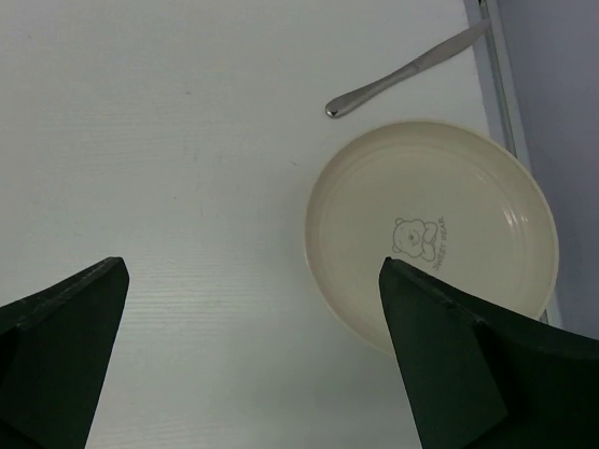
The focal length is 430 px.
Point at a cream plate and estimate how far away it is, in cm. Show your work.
Position in the image: (432, 232)
Edges: (307, 257), (545, 201)
Apparent span = √((545 − 307)² + (257 − 201)²) = 244 px
Real span ≈ 19.5 cm
Depth = focal length × real span / apparent span = 430 × 19.5 / 244 = 34.4 cm
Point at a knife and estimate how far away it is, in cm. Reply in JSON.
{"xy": [405, 70], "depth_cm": 39.7}
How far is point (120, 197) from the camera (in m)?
0.375
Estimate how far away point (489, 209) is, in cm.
36.0
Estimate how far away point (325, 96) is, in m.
0.394
